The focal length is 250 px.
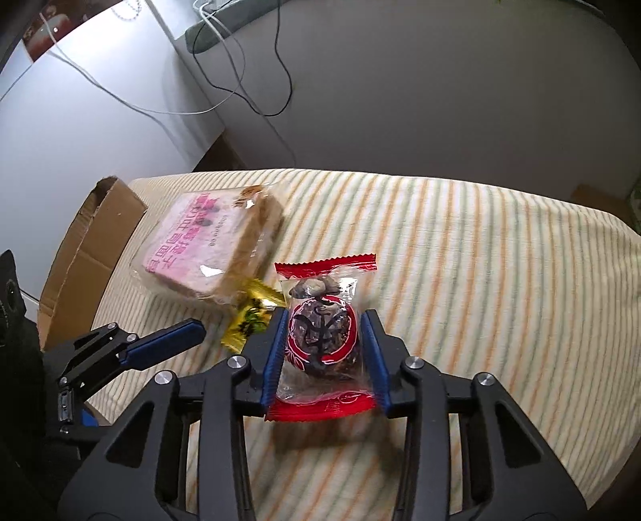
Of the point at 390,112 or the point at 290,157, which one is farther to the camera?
the point at 290,157

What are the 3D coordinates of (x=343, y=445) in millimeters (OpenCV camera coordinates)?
(11, 97, 96)

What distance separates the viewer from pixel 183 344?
0.124 meters

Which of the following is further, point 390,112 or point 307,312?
point 390,112

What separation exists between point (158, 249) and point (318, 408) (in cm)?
15.6

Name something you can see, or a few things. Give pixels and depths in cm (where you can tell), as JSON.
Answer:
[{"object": "cloth-covered table", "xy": [500, 280], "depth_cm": 10.9}, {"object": "cardboard box", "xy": [92, 249]}]

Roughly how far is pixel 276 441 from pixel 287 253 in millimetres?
117

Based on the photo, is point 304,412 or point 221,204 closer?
point 304,412

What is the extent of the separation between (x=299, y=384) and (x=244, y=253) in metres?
0.078

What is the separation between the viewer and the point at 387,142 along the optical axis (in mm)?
498

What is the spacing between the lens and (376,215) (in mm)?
155

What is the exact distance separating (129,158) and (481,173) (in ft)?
2.550

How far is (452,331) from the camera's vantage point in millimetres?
107

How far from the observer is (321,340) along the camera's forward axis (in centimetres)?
9.9

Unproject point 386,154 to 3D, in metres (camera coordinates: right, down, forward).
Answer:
(0.150, -0.229, 0.529)

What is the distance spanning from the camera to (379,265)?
13.8 centimetres

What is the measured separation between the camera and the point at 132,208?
24.6cm

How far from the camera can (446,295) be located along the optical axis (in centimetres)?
11.7
